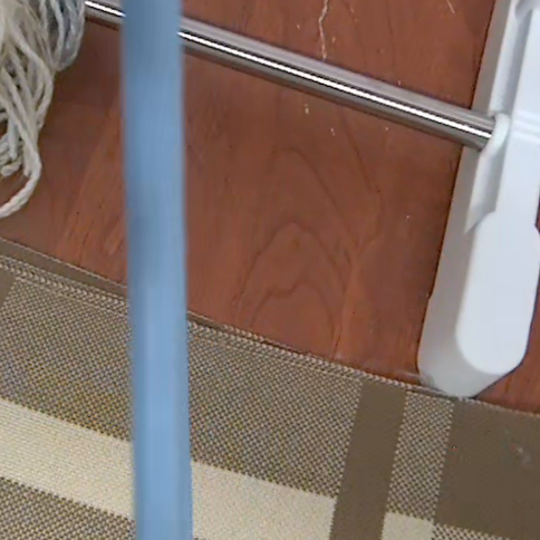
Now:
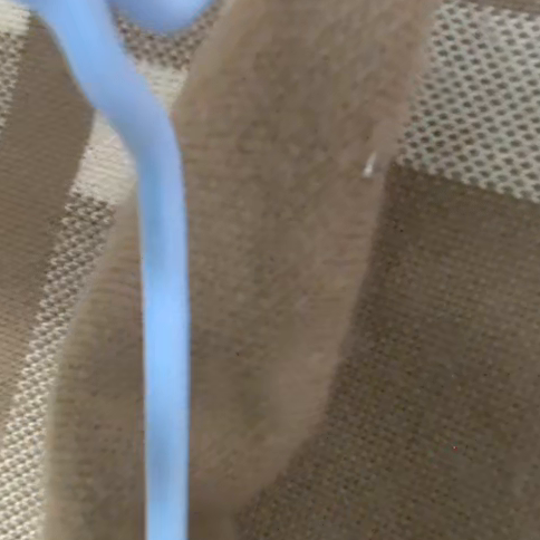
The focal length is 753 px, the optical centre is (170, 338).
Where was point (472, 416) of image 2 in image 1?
out of view
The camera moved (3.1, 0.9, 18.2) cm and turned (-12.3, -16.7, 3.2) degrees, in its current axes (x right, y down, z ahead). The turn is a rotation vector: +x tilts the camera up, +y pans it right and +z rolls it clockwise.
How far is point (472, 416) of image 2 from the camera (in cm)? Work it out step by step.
Match in image 1: out of view, so can't triangulate
Depth by eye: about 14.6 cm
